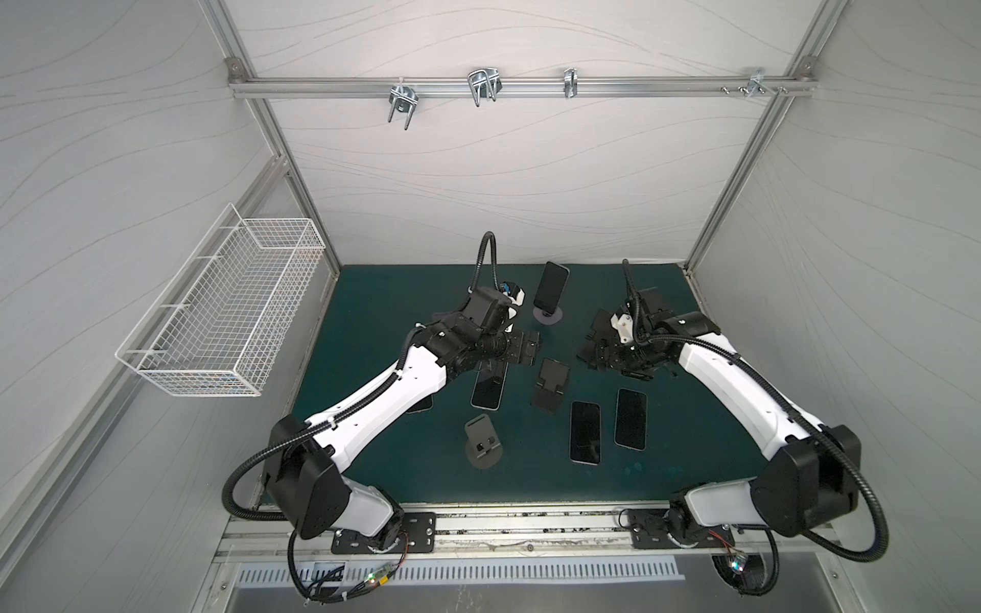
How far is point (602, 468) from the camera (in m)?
0.84
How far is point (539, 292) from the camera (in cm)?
105.6
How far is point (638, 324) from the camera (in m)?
0.66
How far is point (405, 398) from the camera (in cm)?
48.9
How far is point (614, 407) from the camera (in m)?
0.93
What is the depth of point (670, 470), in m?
0.84
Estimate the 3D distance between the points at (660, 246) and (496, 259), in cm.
77.1
